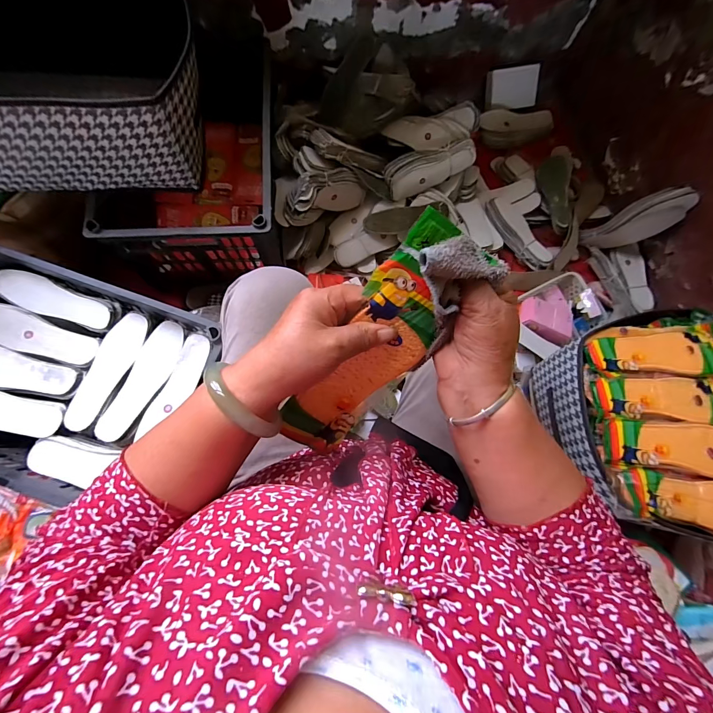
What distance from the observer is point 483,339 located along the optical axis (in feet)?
0.83

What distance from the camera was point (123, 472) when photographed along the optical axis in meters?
0.26

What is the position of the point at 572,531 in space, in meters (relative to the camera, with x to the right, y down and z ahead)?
(0.169, 0.137, 0.266)

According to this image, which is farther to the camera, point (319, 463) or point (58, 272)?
point (58, 272)

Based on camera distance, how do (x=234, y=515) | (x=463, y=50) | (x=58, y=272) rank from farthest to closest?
(x=463, y=50), (x=58, y=272), (x=234, y=515)

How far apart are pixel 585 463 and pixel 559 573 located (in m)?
0.34

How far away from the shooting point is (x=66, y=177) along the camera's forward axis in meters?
0.59

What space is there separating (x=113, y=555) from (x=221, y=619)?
12.1cm

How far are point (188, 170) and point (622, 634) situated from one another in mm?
800

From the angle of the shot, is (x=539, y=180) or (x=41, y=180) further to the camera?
(x=539, y=180)

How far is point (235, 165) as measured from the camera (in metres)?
0.90

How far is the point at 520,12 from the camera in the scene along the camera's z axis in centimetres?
90.8

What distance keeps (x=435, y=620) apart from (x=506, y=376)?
171mm

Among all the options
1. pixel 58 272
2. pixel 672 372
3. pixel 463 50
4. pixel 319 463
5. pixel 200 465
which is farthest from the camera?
pixel 463 50

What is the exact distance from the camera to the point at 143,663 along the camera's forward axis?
155 mm

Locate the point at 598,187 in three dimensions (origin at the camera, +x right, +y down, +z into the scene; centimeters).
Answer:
(72.8, -50.9, 102.2)

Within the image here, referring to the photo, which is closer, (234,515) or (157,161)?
(234,515)

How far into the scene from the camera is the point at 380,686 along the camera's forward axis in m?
0.15

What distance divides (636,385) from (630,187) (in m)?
0.76

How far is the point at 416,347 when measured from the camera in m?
0.29

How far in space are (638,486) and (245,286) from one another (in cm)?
61.2

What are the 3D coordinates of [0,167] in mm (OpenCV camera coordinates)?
(-577, -306, 551)

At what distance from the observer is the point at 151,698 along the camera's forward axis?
14.1 centimetres
